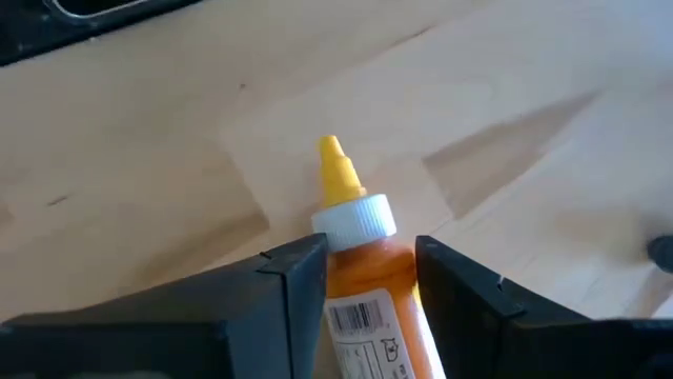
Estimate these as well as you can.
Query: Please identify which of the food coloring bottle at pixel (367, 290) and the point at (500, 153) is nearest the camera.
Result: the food coloring bottle at pixel (367, 290)
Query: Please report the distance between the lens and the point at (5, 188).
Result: 10.3 centimeters
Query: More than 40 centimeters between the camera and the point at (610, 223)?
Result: nope
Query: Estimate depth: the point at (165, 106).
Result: 11.9 centimeters
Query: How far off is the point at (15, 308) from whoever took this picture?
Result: 9.9 centimeters
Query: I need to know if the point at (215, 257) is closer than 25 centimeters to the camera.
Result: yep
